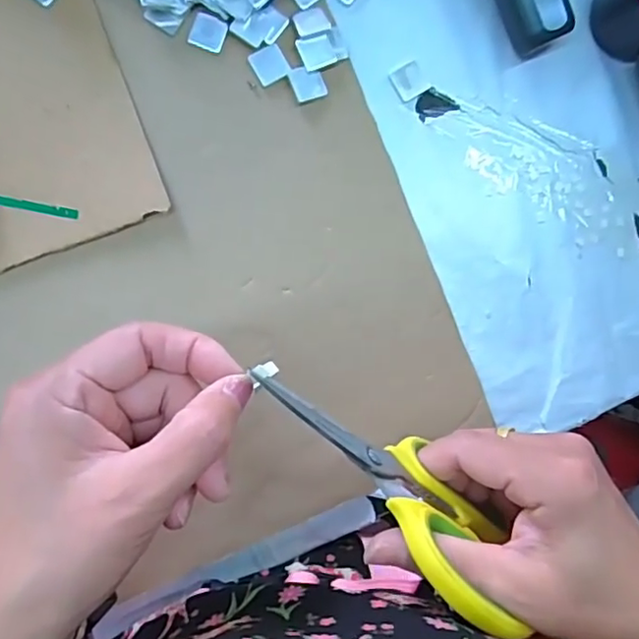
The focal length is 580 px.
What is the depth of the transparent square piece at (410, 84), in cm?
36.3
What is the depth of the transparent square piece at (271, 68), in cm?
34.7
